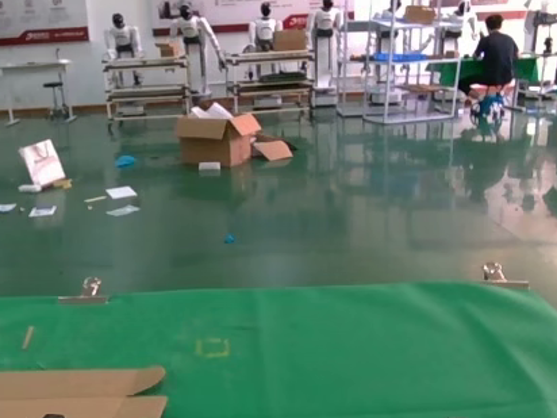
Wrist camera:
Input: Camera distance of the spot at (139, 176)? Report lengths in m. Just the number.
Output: 4.37
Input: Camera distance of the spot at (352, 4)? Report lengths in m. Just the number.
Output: 6.51
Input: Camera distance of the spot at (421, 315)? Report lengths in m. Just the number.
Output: 0.70
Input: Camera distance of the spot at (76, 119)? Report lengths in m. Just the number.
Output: 6.44
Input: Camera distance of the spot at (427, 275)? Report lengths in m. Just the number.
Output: 2.81
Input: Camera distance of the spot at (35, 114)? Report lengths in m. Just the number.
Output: 6.41
